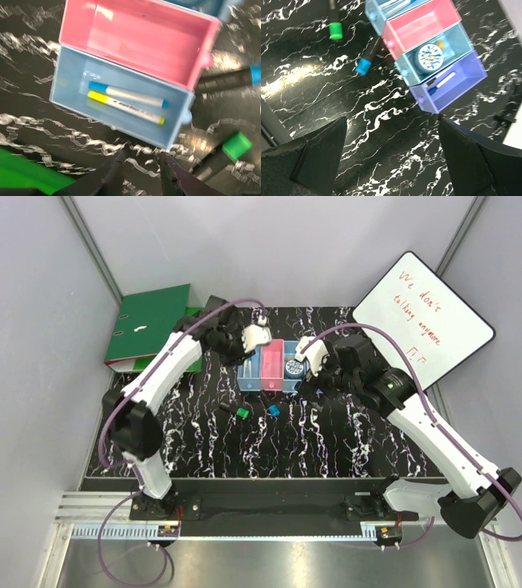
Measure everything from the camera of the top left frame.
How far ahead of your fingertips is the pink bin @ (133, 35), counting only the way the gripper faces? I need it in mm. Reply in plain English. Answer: The forward offset of the pink bin @ (133, 35) from the gripper's fingertips along the gripper's pointing direction is 207 mm.
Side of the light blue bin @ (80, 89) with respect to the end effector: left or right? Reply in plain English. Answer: With respect to the fingers, the light blue bin @ (80, 89) is located on the left.
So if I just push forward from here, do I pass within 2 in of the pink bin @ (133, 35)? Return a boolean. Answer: True
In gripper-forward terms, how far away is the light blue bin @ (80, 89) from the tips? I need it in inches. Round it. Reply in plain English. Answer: For the fingertips to be even with the light blue bin @ (80, 89), the arm must advance 7 in.
